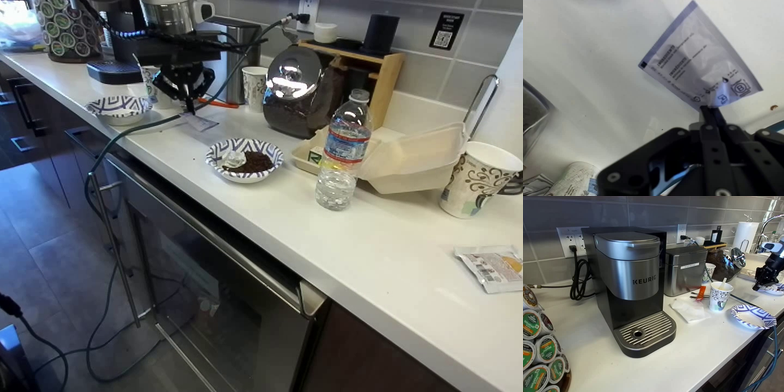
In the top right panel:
the small grey sachet near [699, 57], width
(Unit: centimetres)
About 7.4 cm.

